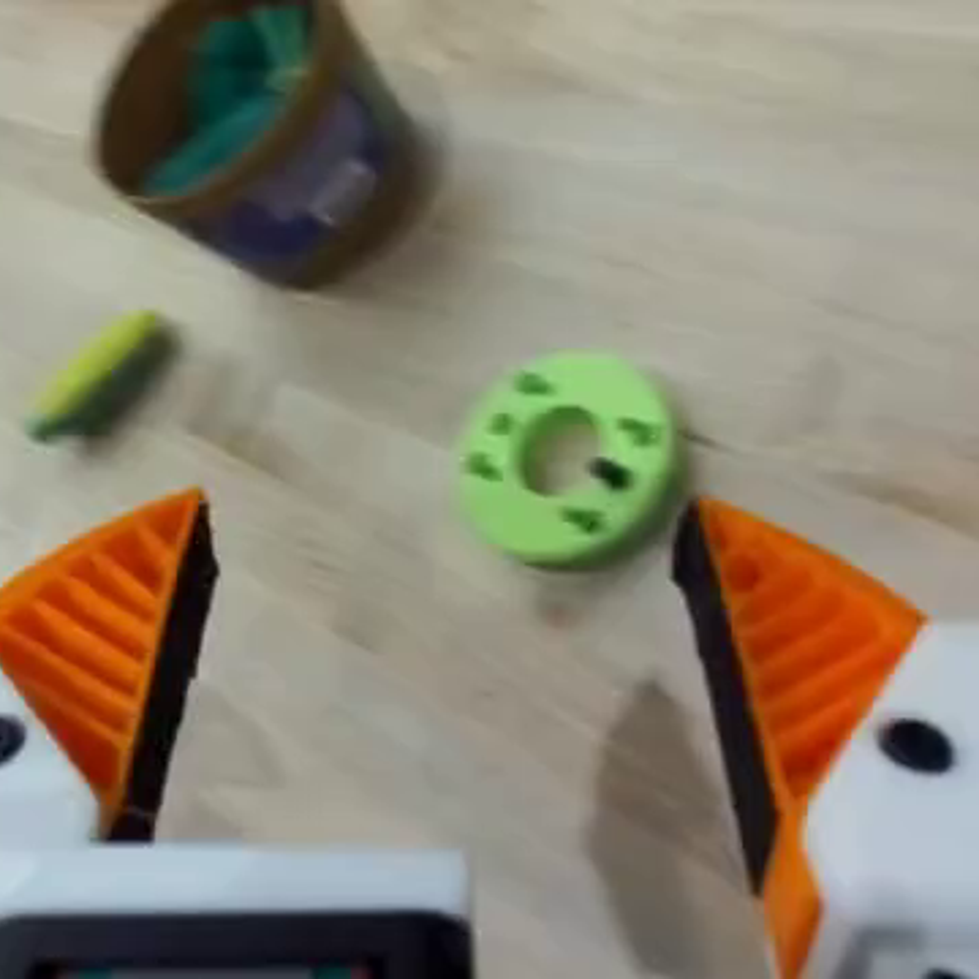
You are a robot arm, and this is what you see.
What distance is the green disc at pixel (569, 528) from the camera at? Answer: ~37.6 centimeters
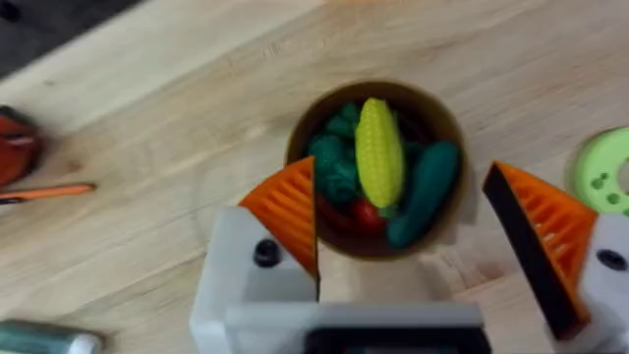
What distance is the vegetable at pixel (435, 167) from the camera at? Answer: ~26.2 centimeters
